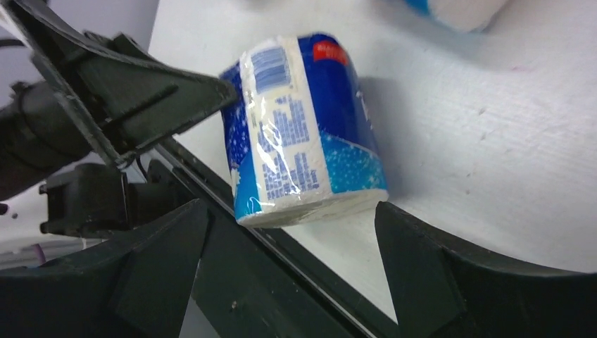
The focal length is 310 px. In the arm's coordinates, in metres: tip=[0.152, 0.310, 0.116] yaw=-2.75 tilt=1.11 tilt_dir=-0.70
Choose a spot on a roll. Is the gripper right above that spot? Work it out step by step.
Roll: at (305, 163)
Spot straight below the gripper: (323, 203)
Gap right in the image ≈ -0.009 m
Gap up in the image ≈ 0.022 m
Image right, in the arm's axes = (cos(yaw), sin(yaw)) = (cos(-2.75), sin(-2.75)) = (-0.924, -0.382)
Image up, in the arm's axes = (-sin(yaw), cos(yaw)) = (0.382, -0.924)
Move = gap right × image right + gap up × image up = -0.009 × (-0.924, -0.382) + 0.022 × (0.382, -0.924) = (0.017, -0.017) m
Target = tip + move = (0.152, 0.310) + (0.017, -0.017) = (0.169, 0.293) m
Length of the move = √(0.017² + (-0.017)²) = 0.024 m
Lined up (within 0.02 m)? 0.024 ≥ 0.02, so no
